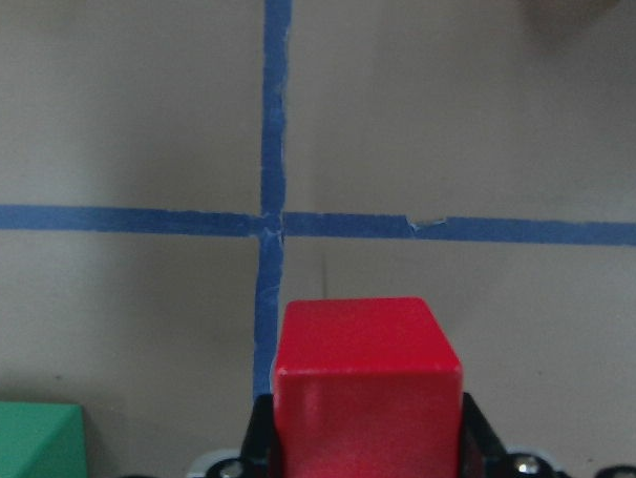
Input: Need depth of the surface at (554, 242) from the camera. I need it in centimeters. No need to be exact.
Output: Maybe 20 cm.
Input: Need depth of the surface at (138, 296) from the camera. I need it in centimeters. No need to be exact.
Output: Maybe 20 cm.
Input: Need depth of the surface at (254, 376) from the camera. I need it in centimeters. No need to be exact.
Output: Maybe 21 cm.
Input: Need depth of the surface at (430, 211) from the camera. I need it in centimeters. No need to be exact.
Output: Maybe 20 cm.
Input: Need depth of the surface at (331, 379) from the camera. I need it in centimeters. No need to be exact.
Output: Maybe 13 cm.
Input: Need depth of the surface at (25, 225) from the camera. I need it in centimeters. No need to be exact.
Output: Maybe 19 cm.
